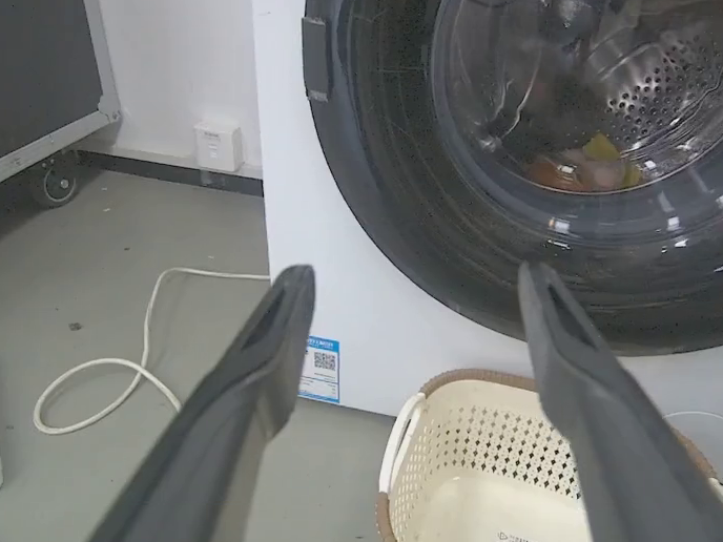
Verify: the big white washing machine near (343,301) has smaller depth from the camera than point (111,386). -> Yes
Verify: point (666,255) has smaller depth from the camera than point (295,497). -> Yes
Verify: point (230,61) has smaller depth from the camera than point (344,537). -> No
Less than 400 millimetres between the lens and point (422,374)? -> No
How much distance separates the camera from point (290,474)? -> Approximately 646 millimetres
